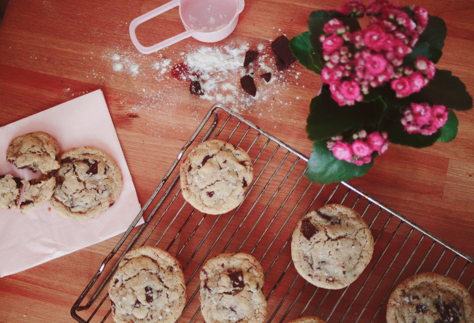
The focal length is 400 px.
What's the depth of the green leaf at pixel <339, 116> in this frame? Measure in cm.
34 centimetres

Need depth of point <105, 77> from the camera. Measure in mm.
520 millimetres

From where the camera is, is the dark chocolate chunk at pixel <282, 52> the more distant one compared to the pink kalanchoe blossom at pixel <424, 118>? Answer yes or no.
yes

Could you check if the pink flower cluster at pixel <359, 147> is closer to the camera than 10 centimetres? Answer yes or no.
no

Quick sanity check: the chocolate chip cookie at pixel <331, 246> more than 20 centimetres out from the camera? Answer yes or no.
yes

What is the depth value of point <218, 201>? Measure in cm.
46 centimetres

